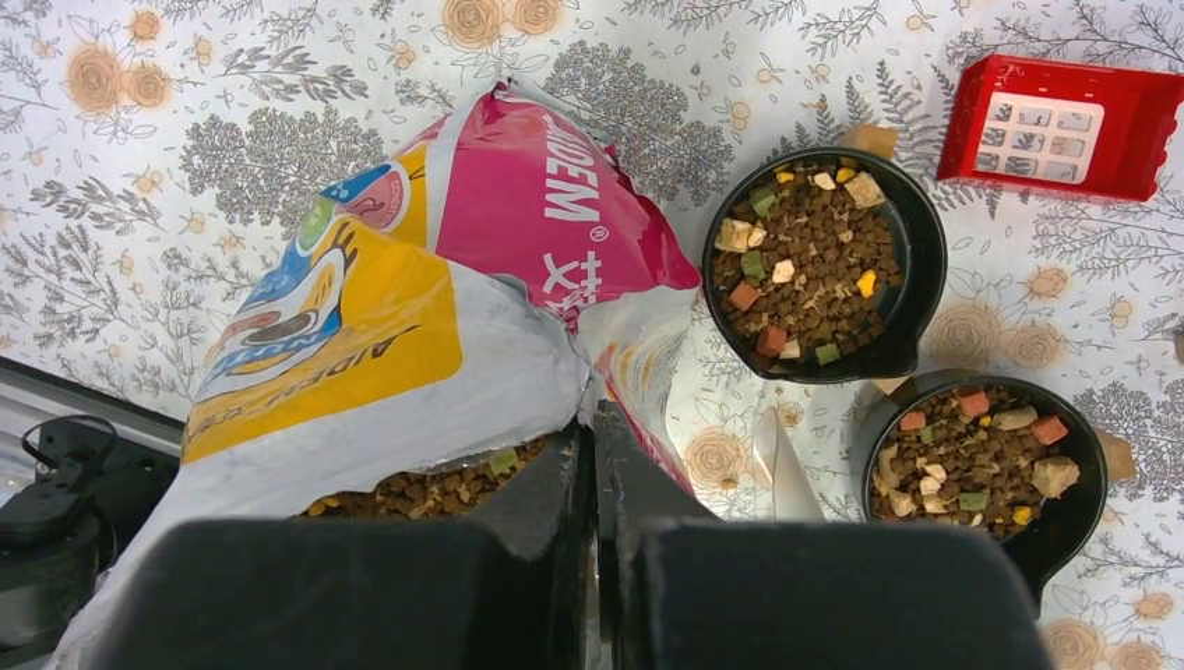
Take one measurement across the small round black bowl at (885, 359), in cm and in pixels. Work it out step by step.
True size ≈ 13.0 cm
Edges: (824, 148), (824, 383)
Size in pixels = 383 - 148 = 235 px
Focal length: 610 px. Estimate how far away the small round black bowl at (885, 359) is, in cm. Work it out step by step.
Depth = focal length · true size / size in pixels = 610 · 13.0 / 235 = 33.7 cm
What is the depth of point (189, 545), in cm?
3.3
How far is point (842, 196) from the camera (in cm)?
33.7
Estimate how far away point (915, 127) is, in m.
0.358
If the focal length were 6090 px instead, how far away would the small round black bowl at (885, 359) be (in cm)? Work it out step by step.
Depth = focal length · true size / size in pixels = 6090 · 13.0 / 235 = 336.9 cm
